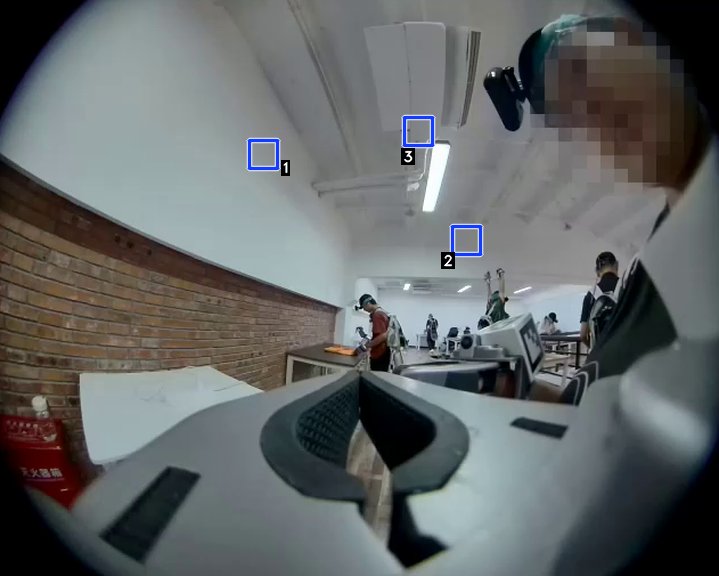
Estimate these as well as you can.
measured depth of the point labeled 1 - 1.1 m
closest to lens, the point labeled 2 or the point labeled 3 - the point labeled 3
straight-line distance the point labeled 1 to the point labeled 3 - 1.4 m
